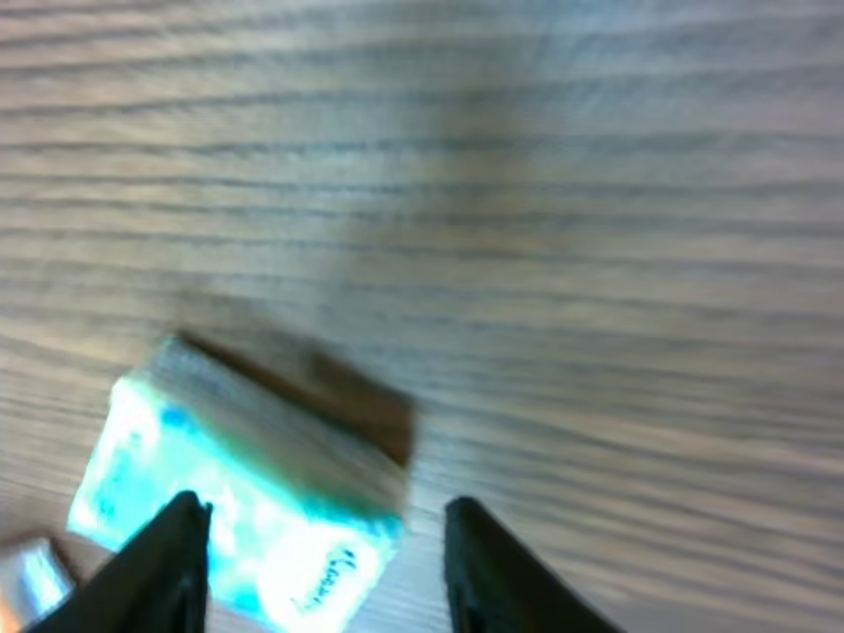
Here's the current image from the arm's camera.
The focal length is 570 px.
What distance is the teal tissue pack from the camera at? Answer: 5.1 inches.
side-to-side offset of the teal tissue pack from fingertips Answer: Left 1.2 inches.
